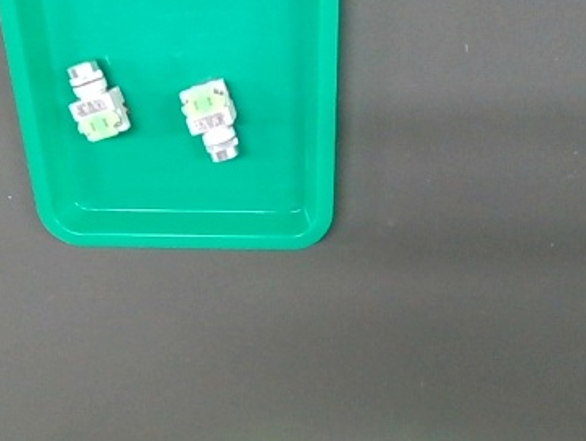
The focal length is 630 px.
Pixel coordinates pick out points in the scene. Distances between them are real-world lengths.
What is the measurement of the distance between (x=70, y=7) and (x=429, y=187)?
337 mm

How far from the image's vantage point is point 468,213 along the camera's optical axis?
56.6 cm

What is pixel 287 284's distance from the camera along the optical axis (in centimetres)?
60.4

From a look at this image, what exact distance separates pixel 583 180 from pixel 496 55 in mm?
136

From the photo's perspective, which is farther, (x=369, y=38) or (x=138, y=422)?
(x=138, y=422)

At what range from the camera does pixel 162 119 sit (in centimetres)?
54.4

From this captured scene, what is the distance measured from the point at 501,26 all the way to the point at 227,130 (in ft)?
0.76

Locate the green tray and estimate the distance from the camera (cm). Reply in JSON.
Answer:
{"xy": [172, 222], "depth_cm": 56.8}

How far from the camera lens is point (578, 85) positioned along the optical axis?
518 mm

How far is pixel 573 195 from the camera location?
0.56 metres

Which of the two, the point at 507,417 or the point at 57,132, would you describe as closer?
the point at 57,132

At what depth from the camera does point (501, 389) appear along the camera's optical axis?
63.9 cm

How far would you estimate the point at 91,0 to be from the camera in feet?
1.67

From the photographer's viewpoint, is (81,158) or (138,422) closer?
(81,158)

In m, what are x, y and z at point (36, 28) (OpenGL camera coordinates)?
(-0.208, 0.155, -0.508)

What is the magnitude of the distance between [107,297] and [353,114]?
11.84 inches

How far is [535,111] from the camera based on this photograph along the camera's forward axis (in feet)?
1.73

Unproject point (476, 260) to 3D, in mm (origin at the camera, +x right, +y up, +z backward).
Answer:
(169, -37, -584)
